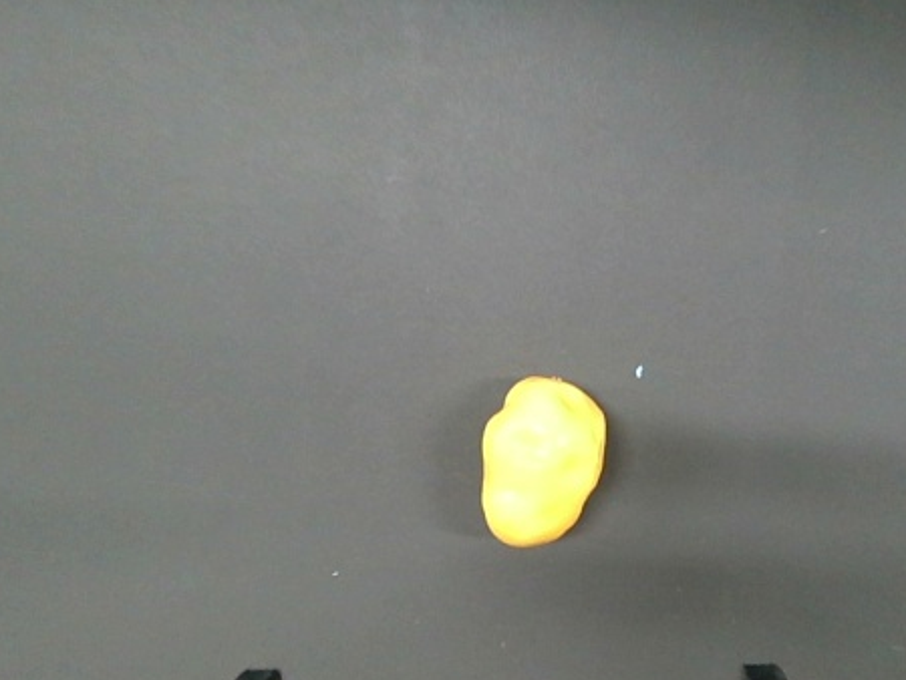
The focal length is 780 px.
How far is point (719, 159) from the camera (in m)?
0.420
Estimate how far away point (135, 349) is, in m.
0.445
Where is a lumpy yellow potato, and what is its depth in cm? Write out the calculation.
Pixel: (546, 439)
Opposite edges: (540, 545), (546, 376)
Size in the image = √((546 - 540)² + (545 - 376)²) = 169 px
Actual size ≈ 9.0 cm
Distance from the camera = focal length × actual size / size in the image = 780 × 9.0 / 169 = 41.5 cm
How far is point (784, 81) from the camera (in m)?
0.412
